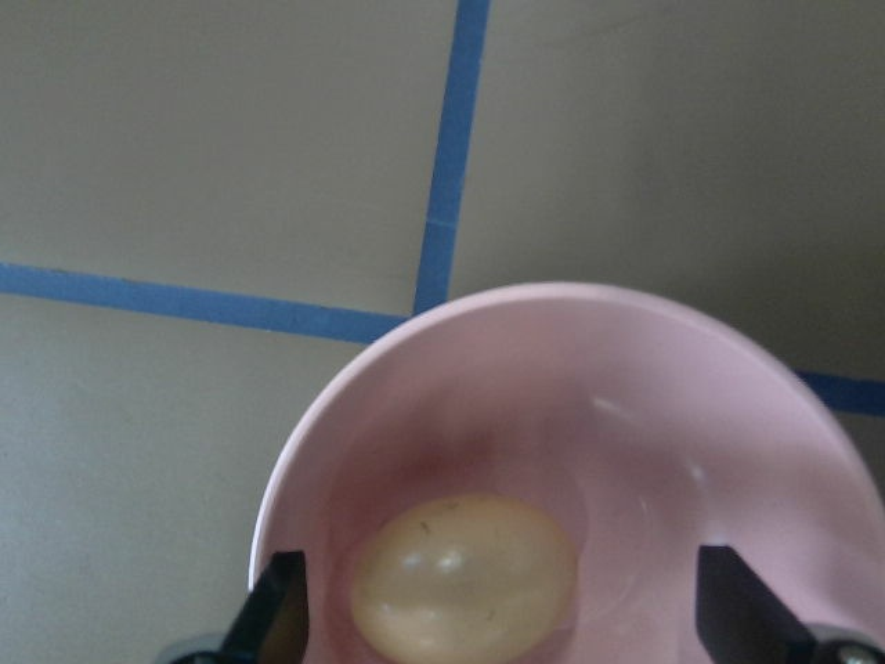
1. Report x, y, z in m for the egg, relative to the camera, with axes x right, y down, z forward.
0.004, 0.062, 0.160
